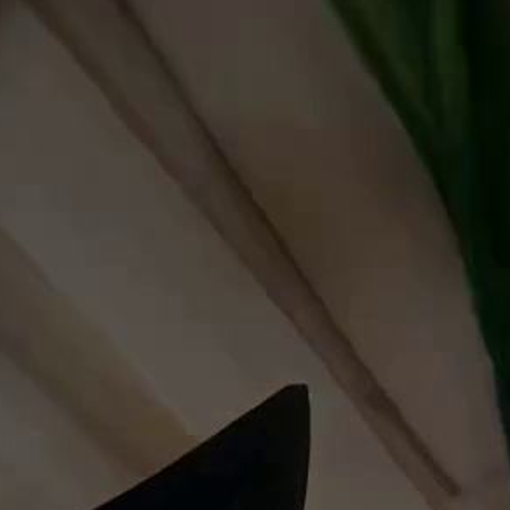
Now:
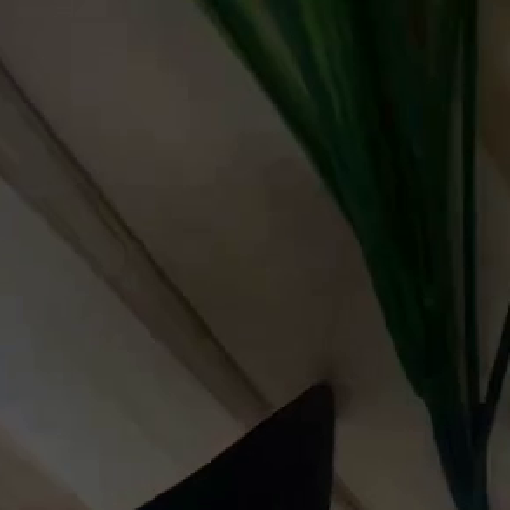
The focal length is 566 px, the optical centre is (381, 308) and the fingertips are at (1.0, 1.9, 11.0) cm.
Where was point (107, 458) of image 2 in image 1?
[204, 386]
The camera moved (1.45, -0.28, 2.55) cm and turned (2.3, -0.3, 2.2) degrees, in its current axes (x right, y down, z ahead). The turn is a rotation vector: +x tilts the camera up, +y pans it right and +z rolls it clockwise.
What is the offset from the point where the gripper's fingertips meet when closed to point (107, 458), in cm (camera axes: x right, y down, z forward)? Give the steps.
In image 1: (204, 386)
Lens distortion: small
Corrected for the turn = (204, 386) rotated by (-2.3, 0.3, -2.2) degrees = (210, 416)
Shift in x = 210 − 107 = 103 px
Pixels from centre = 210 − 381 = -171 px
Depth = (focal length × move right − pixels from centre × move ahead) ÷ shift = (566 × 1.45 − (-171) × 2.55) ÷ 103 = (820.7 − (-436.05)) ÷ 103 = 1256.75 ÷ 103 = 12.2 cm
Right of the camera = (x − centre x) × depth ÷ focal length = (107 − 381) × 12.2 ÷ 566 = -5.9 cm
Down from the camera = (y − centre y) × depth ÷ focal length = (458 − 308) × 12.2 ÷ 566 = 3.2 cm
Offset = (right, down, depth) − fingertips = (-5.9, 3.2, 12.2) − (1.0, 1.9, 11.0) = (-6.9, 1.3, 1.2) cm
Is that point where the fingertips would close? no
